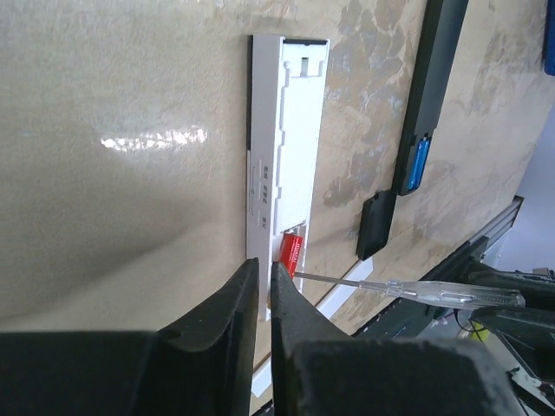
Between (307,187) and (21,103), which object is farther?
(307,187)

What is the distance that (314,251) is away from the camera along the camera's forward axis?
0.244m

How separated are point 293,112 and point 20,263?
0.387ft

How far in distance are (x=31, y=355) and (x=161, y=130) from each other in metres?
0.115

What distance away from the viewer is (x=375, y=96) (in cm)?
22.2

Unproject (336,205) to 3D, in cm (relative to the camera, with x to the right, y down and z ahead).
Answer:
(3.8, -0.4, 24.1)

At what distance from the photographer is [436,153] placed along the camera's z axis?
326mm

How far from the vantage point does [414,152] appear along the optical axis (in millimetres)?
267

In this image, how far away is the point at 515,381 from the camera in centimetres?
120.2

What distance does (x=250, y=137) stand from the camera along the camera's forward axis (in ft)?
0.540

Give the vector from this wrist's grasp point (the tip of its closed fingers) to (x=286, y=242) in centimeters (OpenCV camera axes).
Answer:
(1.0, -0.8, 3.2)

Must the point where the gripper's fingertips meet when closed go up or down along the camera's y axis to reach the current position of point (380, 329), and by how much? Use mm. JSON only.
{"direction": "down", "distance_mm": 118}

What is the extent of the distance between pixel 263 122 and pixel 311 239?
4.32 inches

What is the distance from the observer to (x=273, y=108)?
0.141 meters

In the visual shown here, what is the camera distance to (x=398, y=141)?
0.266 m

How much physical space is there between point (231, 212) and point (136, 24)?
0.092 meters

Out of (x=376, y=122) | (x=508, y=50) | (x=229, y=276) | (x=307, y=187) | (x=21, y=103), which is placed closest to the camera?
(x=21, y=103)

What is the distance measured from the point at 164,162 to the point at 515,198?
78.8 centimetres

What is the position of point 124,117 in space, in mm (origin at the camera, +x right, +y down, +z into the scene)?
(-58, -34, 122)

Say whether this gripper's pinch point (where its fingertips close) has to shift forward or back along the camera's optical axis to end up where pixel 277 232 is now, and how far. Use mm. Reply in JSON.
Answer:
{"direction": "forward", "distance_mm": 23}

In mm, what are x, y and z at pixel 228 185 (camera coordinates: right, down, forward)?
(-27, -13, 167)

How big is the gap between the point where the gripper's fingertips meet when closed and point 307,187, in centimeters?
4.9

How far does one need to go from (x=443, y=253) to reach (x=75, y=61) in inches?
19.27

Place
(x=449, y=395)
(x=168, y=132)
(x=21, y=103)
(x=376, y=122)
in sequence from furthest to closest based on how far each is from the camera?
1. (x=376, y=122)
2. (x=168, y=132)
3. (x=21, y=103)
4. (x=449, y=395)

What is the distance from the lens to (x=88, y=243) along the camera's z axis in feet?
0.430

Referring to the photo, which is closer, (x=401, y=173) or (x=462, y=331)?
(x=401, y=173)

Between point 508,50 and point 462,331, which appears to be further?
point 462,331
